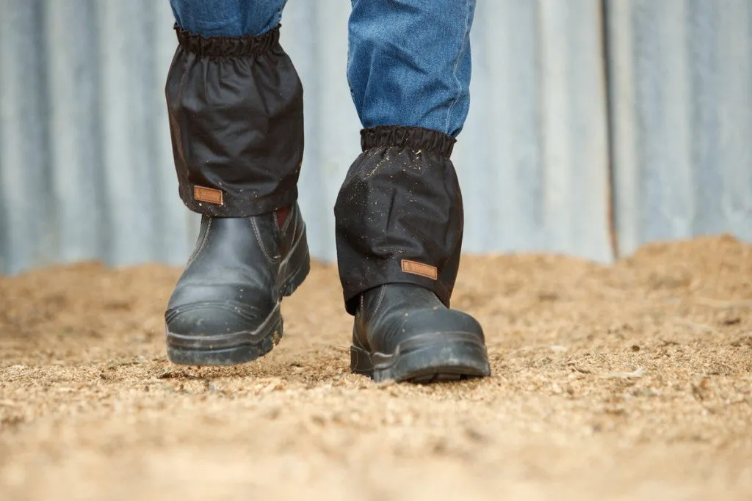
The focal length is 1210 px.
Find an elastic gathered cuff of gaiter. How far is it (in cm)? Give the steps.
Location: (228, 43)
Endpoints: (178, 42), (278, 43)
Span in pixels = sqrt((278 - 178)**2 + (43 - 42)**2) = 100 px
Physical span ~ 10.6 cm
Depth = focal length * physical span / span in pixels = 1210 * 10.6 / 100 = 128.3 cm
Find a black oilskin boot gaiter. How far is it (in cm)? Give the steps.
Location: (235, 123)
Endpoints: (225, 37), (245, 216)
Span in pixels = sqrt((245 - 225)**2 + (216 - 37)**2) = 180 px
Physical span ~ 19.1 cm
Depth = focal length * physical span / span in pixels = 1210 * 19.1 / 180 = 128.4 cm
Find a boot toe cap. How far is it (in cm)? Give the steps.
Location: (215, 318)
Endpoints: (164, 319), (275, 310)
Span in pixels = sqrt((275 - 164)**2 + (319 - 310)**2) = 111 px
Physical span ~ 11.2 cm
Depth = focal length * physical span / span in pixels = 1210 * 11.2 / 111 = 122.1 cm
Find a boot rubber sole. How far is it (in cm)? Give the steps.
Location: (247, 338)
Endpoints: (179, 364), (310, 271)
Span in pixels = sqrt((310 - 179)**2 + (364 - 271)**2) = 161 px
Physical span ~ 16.3 cm
Depth = focal length * physical span / span in pixels = 1210 * 16.3 / 161 = 122.5 cm
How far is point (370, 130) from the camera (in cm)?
130.0
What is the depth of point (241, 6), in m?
1.269
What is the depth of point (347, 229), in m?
1.288
